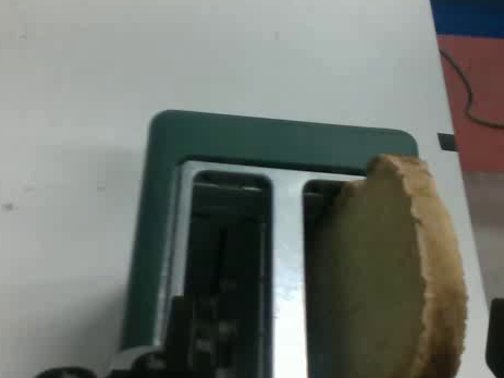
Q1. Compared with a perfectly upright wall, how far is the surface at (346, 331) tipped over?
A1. 10°

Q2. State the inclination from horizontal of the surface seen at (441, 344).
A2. 39°

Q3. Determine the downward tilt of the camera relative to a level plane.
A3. 54°

